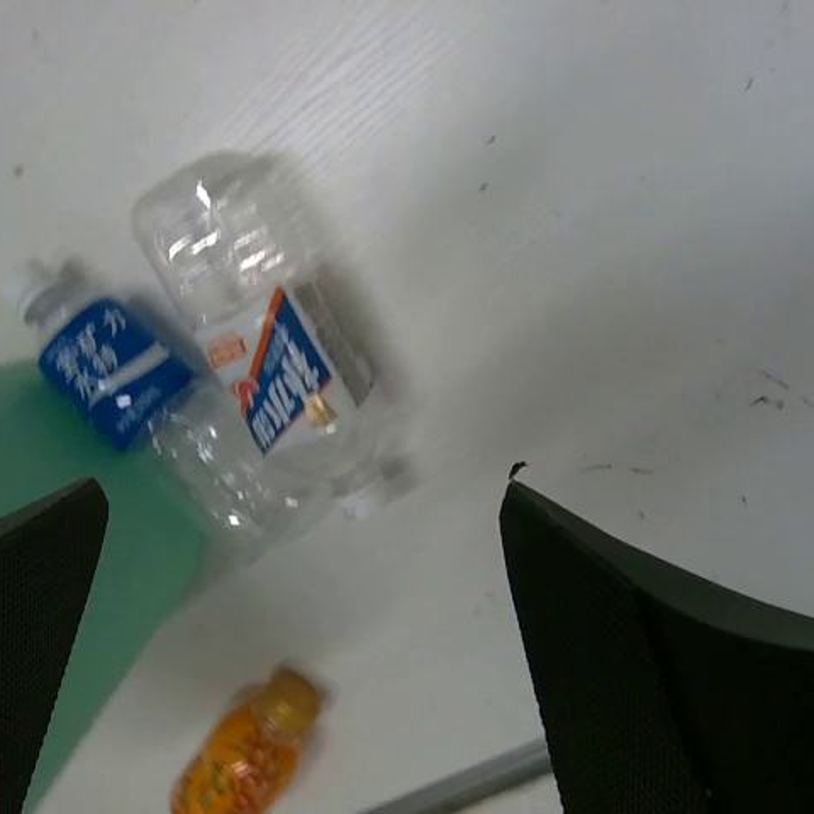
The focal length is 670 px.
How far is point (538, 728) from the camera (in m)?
0.428
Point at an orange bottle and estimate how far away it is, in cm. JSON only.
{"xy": [248, 762], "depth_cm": 42.6}
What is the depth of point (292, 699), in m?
0.436
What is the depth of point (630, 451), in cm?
35.5
